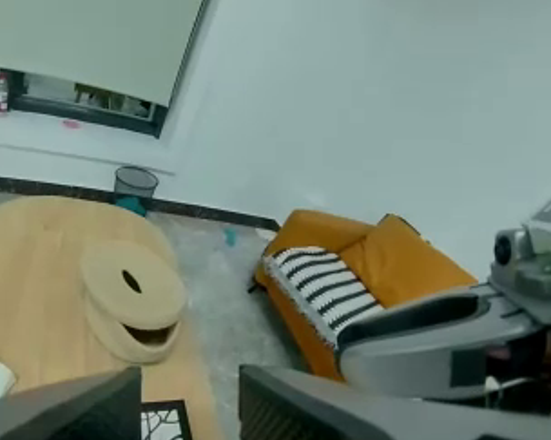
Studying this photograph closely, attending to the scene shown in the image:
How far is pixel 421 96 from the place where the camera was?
4.842 ft

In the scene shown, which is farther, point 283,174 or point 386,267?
point 283,174

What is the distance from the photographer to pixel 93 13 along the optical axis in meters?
0.93

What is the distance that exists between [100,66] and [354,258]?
1.53m

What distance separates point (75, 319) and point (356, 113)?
6.078ft

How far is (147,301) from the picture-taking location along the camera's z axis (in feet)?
1.24

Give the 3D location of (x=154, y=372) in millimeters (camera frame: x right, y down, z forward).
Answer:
(-184, 253, 379)

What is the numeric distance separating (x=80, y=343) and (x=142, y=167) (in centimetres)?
118.3

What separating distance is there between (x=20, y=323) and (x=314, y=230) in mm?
1054

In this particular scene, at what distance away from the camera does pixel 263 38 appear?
1.28 metres

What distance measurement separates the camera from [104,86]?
112.7cm

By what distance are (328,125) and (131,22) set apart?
1.26 m

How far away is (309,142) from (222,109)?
60.3 centimetres

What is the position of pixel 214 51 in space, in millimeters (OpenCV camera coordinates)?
(-250, -827, 1207)

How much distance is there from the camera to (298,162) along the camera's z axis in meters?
1.79

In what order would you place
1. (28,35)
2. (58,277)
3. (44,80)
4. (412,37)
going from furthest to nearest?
(412,37) → (44,80) → (28,35) → (58,277)

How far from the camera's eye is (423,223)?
142.3 cm

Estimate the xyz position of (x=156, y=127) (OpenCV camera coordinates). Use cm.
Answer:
(-70.6, -59.1, 154.2)

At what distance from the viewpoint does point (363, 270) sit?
123.9 centimetres

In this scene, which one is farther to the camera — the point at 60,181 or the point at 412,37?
the point at 412,37

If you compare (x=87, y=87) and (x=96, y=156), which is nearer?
(x=96, y=156)

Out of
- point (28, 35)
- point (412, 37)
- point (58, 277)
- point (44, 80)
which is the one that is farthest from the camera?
point (412, 37)

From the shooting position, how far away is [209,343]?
99.6cm
